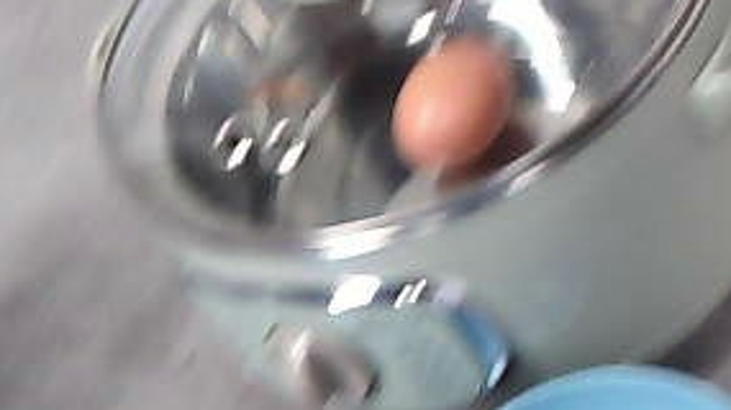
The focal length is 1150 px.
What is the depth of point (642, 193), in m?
0.361
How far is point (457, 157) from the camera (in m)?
0.456
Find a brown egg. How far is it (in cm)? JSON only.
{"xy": [452, 111], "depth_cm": 44.7}
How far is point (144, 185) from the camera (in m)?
0.410
